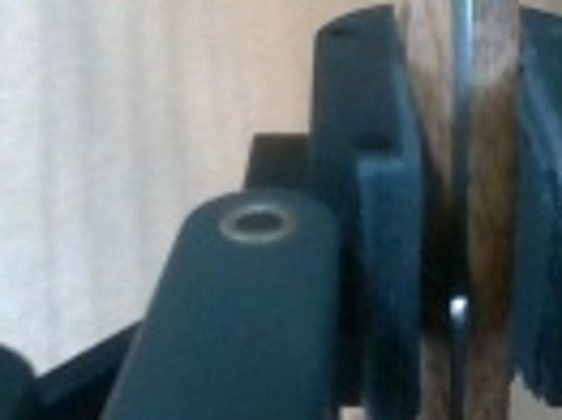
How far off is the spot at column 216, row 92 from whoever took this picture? 17.6 centimetres
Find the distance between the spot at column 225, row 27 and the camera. 17.8 centimetres
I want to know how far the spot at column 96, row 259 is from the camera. 17.0 centimetres
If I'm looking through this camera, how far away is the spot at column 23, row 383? 6.8 centimetres
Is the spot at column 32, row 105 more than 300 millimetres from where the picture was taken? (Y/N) N
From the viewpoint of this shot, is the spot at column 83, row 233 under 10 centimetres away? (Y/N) N
